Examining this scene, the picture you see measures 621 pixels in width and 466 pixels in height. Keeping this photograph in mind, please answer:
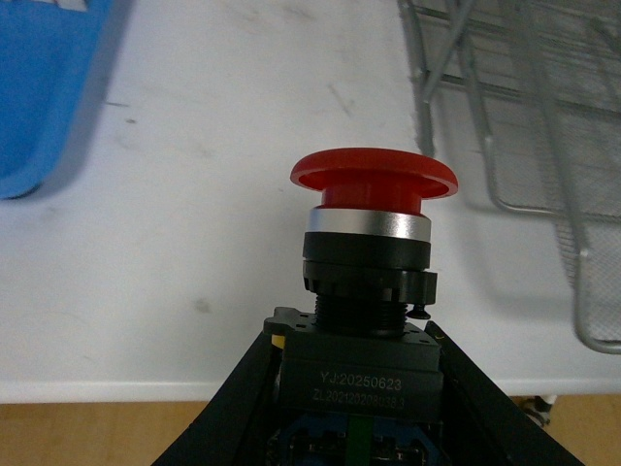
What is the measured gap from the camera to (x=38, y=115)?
263 millimetres

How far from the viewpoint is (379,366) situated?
7.3 centimetres

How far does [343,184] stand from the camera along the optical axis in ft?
0.27

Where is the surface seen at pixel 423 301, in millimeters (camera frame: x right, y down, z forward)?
(23, 13, 80)

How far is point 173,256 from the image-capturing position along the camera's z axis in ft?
0.82

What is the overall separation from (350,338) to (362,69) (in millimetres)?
339

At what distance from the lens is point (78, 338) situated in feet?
0.71

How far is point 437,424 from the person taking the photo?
0.07 m

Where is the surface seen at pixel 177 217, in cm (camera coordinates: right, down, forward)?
(-9.0, -1.4, 26.1)

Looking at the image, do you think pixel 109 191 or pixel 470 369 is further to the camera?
pixel 109 191

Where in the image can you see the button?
[374, 177]

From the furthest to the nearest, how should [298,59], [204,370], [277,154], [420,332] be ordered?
[298,59]
[277,154]
[204,370]
[420,332]

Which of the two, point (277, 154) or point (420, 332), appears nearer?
point (420, 332)

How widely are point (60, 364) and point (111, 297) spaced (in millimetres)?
43

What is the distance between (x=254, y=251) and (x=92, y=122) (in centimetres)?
15.1

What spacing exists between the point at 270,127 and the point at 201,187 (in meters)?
0.08

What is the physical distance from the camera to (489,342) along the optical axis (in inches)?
10.74

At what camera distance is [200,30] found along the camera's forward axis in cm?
34.0
